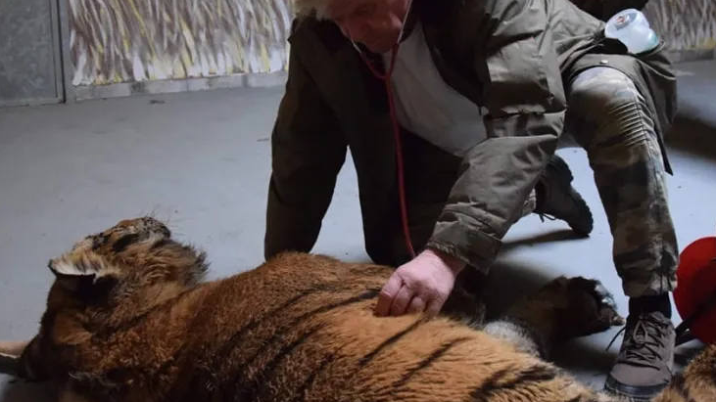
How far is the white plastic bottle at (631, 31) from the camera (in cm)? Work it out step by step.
Opposite edges: (621, 11), (647, 52)
True span: about 14.0 cm
Apparent span = sqrt((647 - 621)^2 + (52 - 11)^2) = 49 px
Focal length: about 990 px
Distance from the camera = focal length * true span / apparent span = 990 * 14.0 / 49 = 282.9 cm
